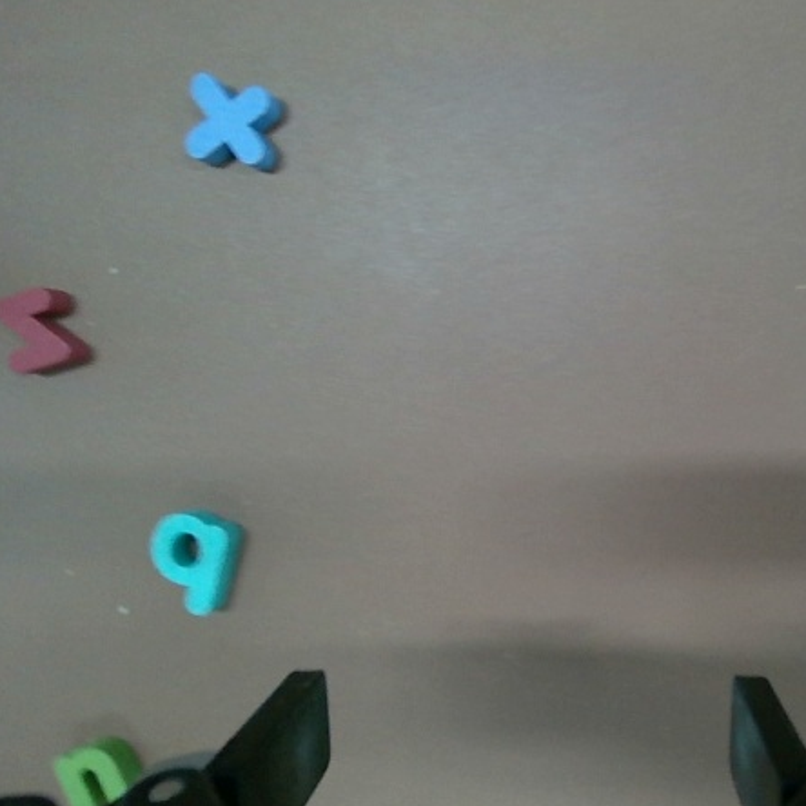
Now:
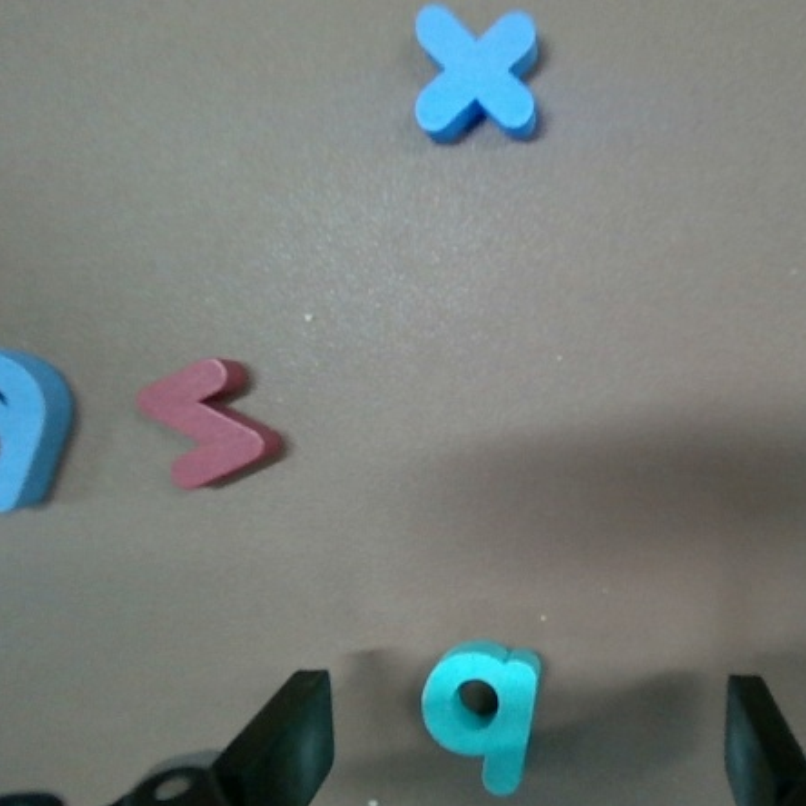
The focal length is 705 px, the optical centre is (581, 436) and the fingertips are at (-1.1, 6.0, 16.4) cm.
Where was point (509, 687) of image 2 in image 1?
[208, 541]
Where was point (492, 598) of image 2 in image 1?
[218, 482]
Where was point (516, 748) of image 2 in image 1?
[207, 583]
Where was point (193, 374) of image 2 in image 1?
[26, 297]
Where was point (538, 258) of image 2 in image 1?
[268, 254]
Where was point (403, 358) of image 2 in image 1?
[177, 309]
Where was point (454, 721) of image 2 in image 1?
[171, 559]
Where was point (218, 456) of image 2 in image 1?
[38, 355]
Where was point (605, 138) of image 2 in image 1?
[323, 177]
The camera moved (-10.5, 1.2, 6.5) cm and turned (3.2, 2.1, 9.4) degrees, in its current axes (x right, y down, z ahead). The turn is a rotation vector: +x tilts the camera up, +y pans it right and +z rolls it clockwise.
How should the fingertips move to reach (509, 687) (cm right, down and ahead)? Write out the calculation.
Match in image 1: (208, 541)
Lens distortion: small
With the camera's turn undone = (208, 541) rotated by (-3.2, -2.1, -9.4) degrees = (196, 648)
Parallax in x = 196 - 509 = -313 px
Pixels from centre = 196 - 581 = -385 px
Depth = (focal length × move right - pixels from centre × move ahead) / parallax = (705 × (-10.5) - (-385) × 6.5) / (-313) = (-7402.5 - (-2502.5)) / (-313) = -4900 / (-313) = 15.7 cm
Right of the camera = (x - centre x) × depth / focal length = (509 - 581) × 15.7 / 705 = -1.6 cm
Down from the camera = (y - centre y) × depth / focal length = (687 - 436) × 15.7 / 705 = 5.6 cm
Offset = (right, down, depth) - fingertips = (-1.6, 5.6, 15.7) - (-1.1, 6.0, 16.4) = (-0.5, -0.4, -0.7) cm
If I closed now, would that point be between the fingertips? yes
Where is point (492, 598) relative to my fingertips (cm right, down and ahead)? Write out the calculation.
Match in image 1: (218, 482)
Lens distortion: small
With the camera's turn undone = (218, 482) rotated by (-3.2, -2.1, -9.4) degrees = (198, 585)
Parallax in x = 198 - 492 = -294 px
Pixels from centre = 198 - 581 = -383 px
Depth = (focal length × move right - pixels from centre × move ahead) / parallax = (705 × (-10.5) - (-383) × 6.5) / (-294) = (-7402.5 - (-2489.5)) / (-294) = -4913 / (-294) = 16.7 cm
Right of the camera = (x - centre x) × depth / focal length = (492 - 581) × 16.7 / 705 = -2.1 cm
Down from the camera = (y - centre y) × depth / focal length = (598 - 436) × 16.7 / 705 = 3.8 cm
Offset = (right, down, depth) - fingertips = (-2.1, 3.8, 16.7) - (-1.1, 6.0, 16.4) = (-1.0, -2.2, 0.3) cm
If I closed now, would that point be between the fingertips? no
